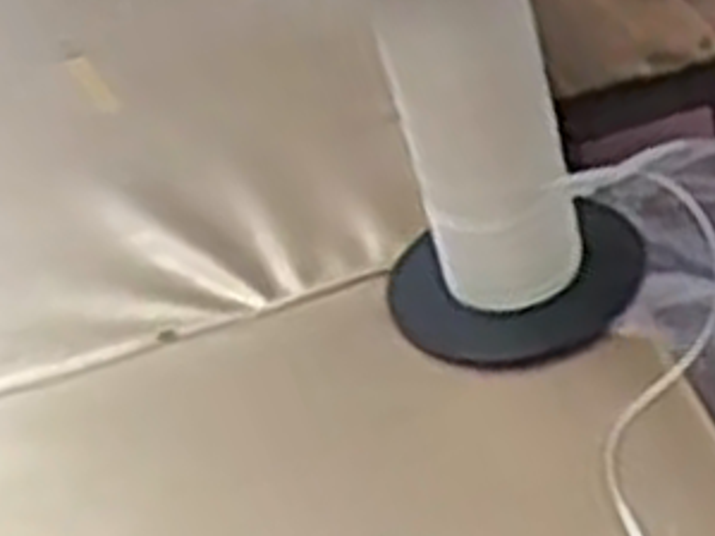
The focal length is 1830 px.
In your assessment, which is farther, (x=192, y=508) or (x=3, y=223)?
(x=3, y=223)

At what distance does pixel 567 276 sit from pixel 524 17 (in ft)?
0.315

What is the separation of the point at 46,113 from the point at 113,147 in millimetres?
44

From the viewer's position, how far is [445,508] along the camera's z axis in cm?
59.3

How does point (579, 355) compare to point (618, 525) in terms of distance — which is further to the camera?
point (579, 355)

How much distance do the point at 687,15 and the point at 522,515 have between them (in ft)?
2.545

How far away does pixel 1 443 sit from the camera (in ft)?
2.216

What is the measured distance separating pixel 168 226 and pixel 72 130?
3.70 inches

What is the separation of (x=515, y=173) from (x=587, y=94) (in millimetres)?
582

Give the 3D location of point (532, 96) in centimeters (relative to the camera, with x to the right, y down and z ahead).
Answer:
(6.3, -6.1, 65.4)

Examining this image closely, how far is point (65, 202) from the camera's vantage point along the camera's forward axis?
77.9 cm

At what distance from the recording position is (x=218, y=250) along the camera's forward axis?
735 mm

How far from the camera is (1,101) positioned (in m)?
0.862

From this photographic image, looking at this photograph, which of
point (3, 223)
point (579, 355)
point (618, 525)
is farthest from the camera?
point (3, 223)

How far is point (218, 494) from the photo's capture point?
2.065ft

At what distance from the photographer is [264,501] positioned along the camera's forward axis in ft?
2.040

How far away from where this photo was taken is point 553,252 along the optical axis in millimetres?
657

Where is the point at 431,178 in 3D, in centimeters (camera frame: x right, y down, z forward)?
(2.7, -3.2, 64.9)

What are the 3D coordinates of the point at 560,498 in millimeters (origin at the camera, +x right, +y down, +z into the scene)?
(66, 75, 590)

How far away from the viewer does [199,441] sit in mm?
653

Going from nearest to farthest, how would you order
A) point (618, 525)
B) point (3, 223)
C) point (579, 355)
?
point (618, 525) → point (579, 355) → point (3, 223)
